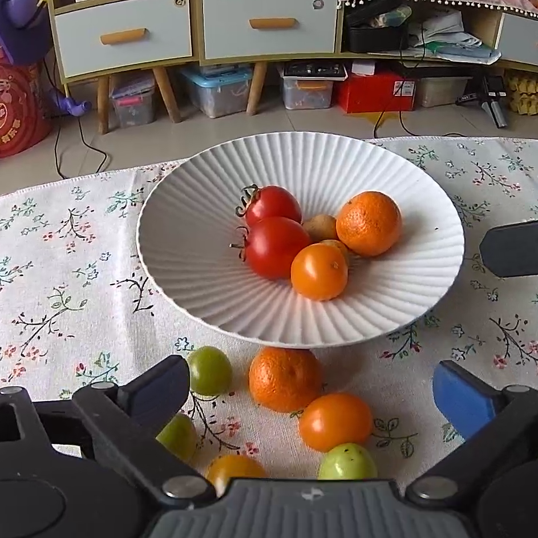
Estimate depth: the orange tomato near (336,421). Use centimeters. Close to 18.7 cm.
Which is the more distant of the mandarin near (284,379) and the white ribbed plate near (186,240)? The white ribbed plate sits farther back.
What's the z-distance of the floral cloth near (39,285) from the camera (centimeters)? Estimated at 26.5 cm.
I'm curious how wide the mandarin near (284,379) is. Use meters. 0.037 m
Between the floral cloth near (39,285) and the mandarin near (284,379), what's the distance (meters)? Looks like 0.202 m.
